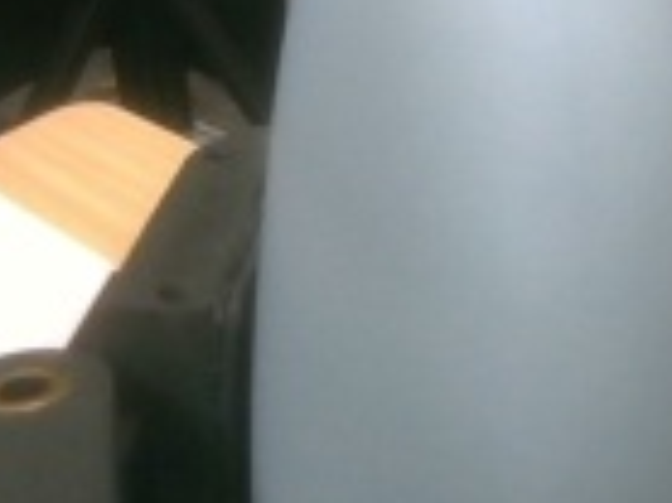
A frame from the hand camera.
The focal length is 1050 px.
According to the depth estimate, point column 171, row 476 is 8.1cm from the camera.
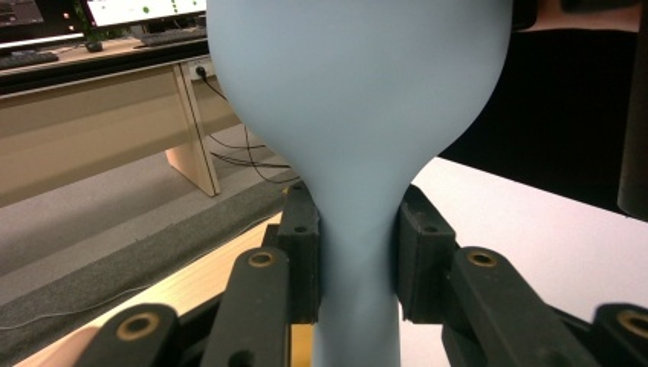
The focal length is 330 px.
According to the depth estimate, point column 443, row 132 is 8.2cm from the camera.
